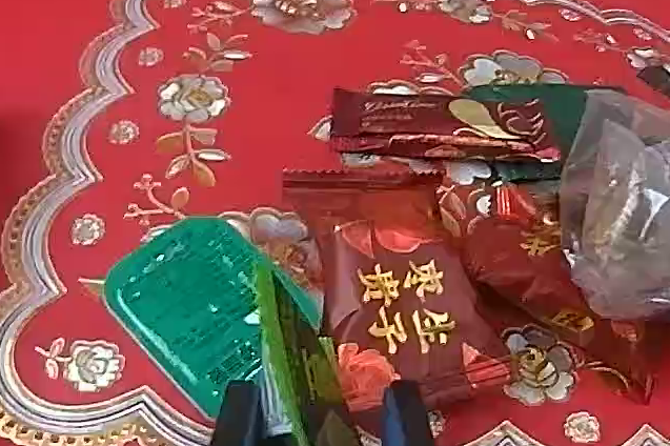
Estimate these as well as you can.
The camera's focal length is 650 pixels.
camera-nearest of the dark bar wrapper at (x=368, y=123) and the red foil packet at (x=404, y=312): The red foil packet
the dark bar wrapper at (x=368, y=123) max extent: 85 millimetres
line length the red foil packet at (x=404, y=312) to the dark bar wrapper at (x=368, y=123): 88 millimetres
